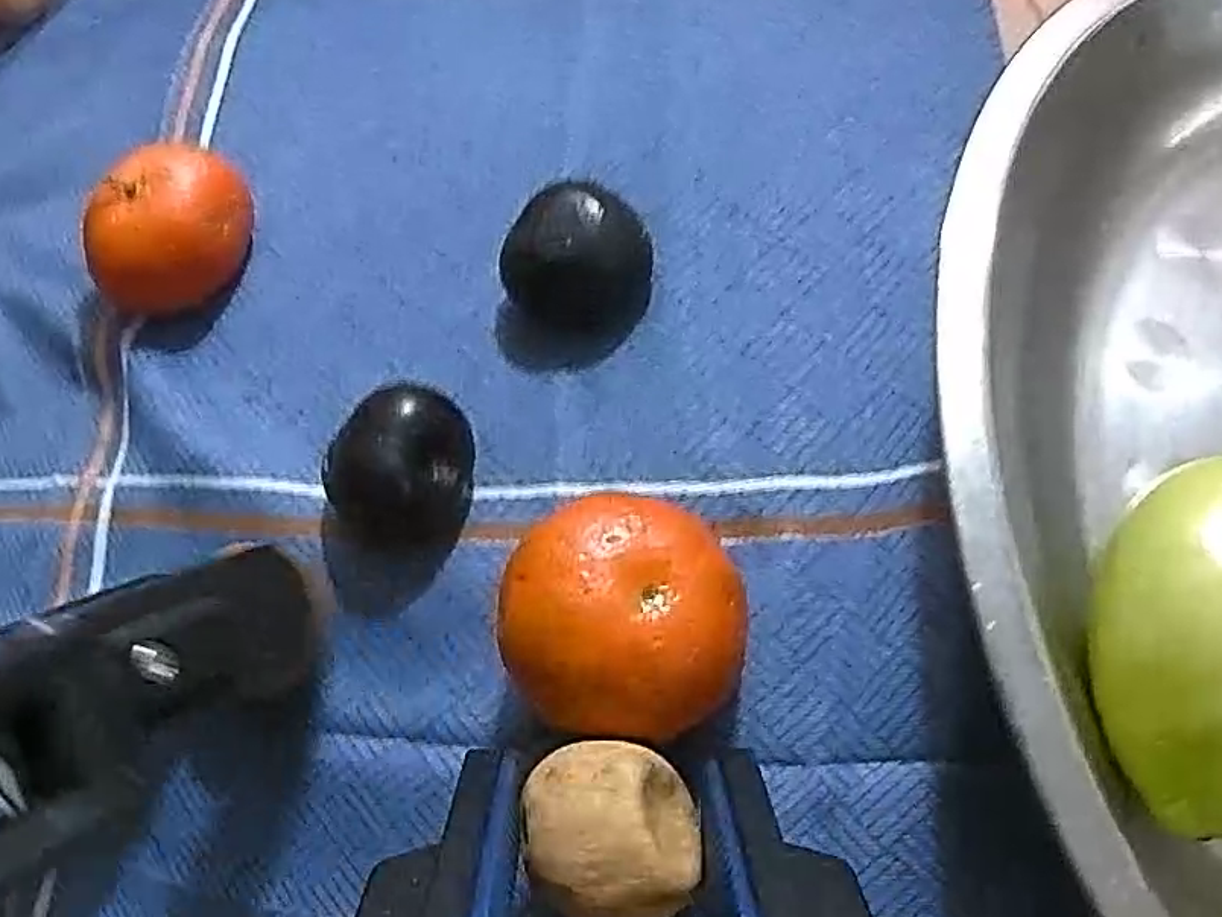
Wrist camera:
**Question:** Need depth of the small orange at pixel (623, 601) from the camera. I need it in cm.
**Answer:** 12.6cm

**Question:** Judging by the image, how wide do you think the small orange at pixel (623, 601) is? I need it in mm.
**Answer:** 35mm

